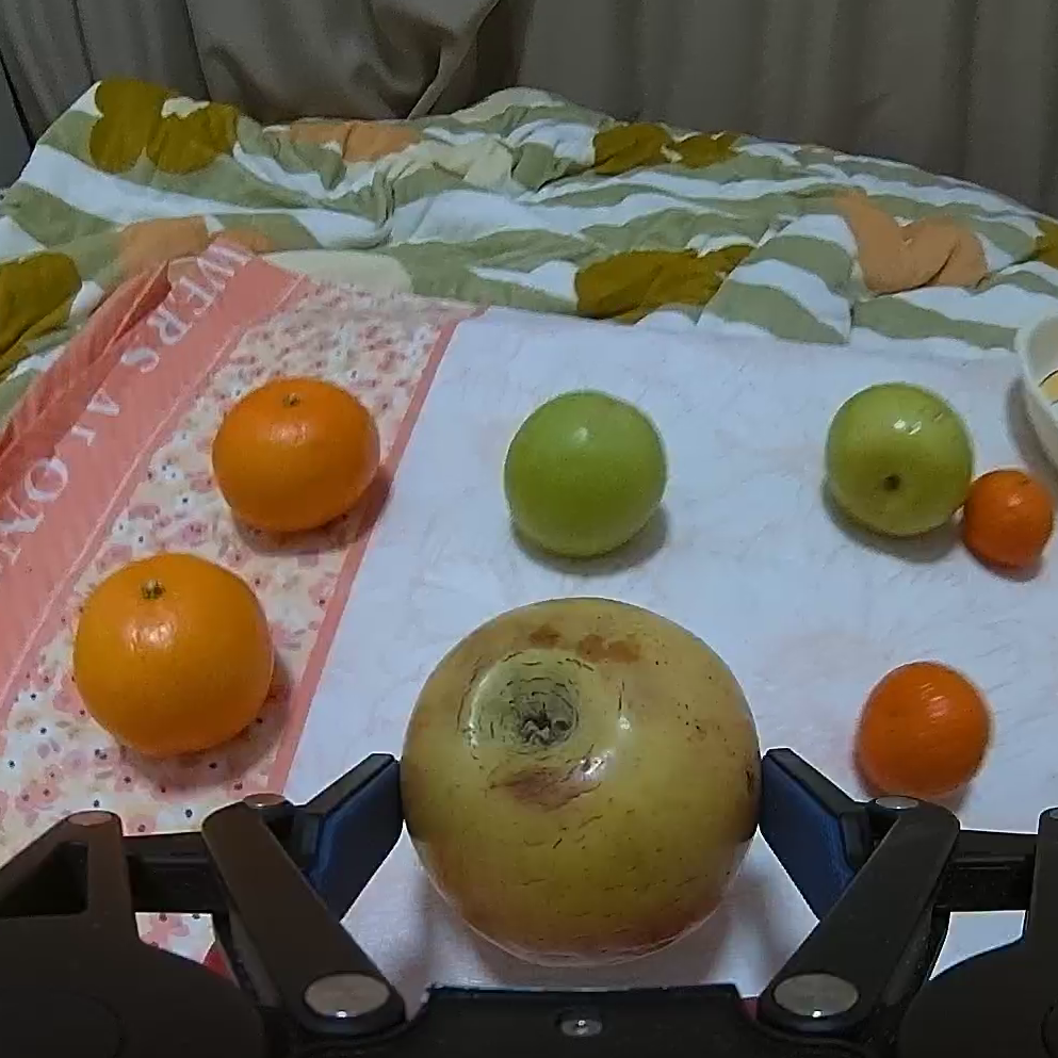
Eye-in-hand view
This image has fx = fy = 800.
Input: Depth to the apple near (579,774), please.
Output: Depth: 120 mm.
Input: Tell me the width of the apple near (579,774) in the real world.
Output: Maybe 62 mm.
